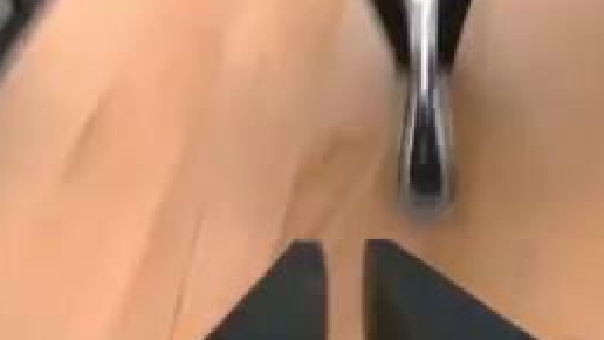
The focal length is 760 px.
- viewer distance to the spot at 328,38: 30.9cm.
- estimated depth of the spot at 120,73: 31.8cm.
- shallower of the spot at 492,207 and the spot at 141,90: The spot at 492,207.
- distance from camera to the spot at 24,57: 33.7cm.
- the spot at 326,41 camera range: 30.8cm.
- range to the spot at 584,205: 23.7cm.
